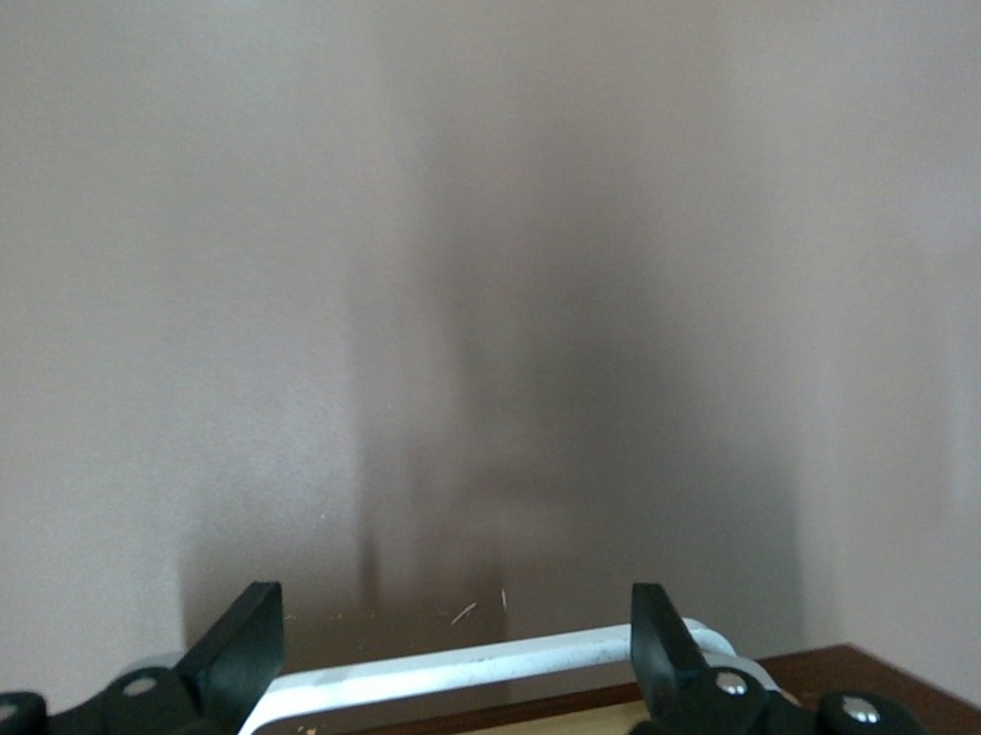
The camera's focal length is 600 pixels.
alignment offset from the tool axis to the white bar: left 52 mm and down 48 mm
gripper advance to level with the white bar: 29 mm
